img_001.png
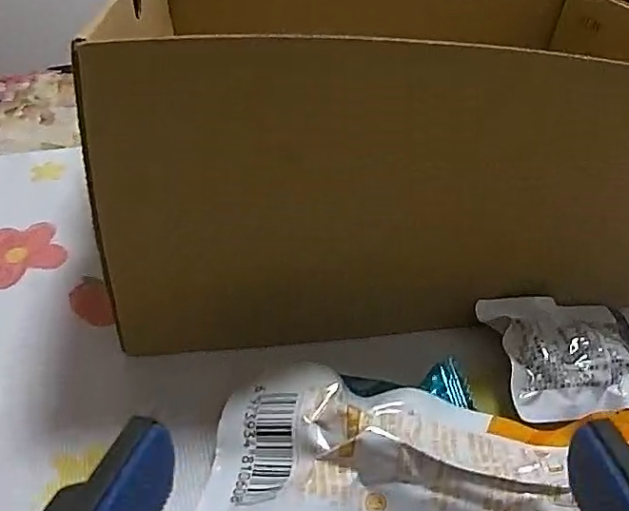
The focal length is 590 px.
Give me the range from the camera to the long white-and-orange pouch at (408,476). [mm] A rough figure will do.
159
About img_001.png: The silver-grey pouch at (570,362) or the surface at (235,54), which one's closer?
surface at (235,54)
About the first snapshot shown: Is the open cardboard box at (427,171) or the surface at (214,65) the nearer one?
surface at (214,65)
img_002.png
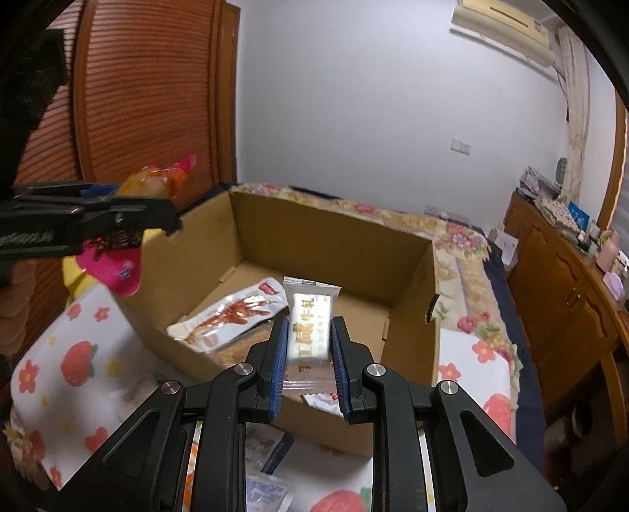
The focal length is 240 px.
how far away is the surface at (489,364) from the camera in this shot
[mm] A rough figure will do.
250
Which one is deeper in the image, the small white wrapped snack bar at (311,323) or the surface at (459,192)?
surface at (459,192)
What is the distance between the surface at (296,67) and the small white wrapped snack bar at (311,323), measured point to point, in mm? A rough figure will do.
2098
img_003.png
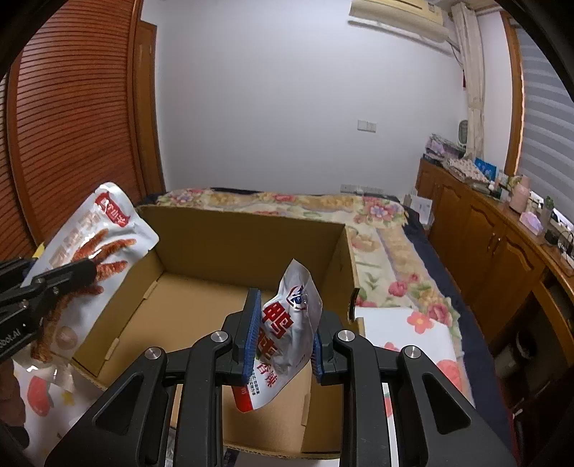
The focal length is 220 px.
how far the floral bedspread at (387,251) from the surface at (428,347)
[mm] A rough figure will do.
678
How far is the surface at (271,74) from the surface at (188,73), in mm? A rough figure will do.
759
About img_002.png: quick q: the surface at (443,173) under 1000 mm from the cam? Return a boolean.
False
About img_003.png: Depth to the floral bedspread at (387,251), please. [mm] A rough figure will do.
851
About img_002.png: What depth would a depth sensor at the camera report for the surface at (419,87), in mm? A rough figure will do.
1309
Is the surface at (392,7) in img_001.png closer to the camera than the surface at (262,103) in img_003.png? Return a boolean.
True
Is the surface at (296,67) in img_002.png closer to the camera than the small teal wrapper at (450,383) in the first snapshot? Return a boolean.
False
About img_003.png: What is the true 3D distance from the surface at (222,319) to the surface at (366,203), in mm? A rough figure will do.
1105
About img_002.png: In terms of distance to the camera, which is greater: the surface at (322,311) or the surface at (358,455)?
surface at (358,455)
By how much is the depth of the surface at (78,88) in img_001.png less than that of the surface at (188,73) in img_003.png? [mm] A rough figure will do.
1285
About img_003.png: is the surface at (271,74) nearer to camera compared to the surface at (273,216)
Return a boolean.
False
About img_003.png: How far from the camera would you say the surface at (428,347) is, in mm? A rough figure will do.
224
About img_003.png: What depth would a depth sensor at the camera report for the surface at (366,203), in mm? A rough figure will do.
1178
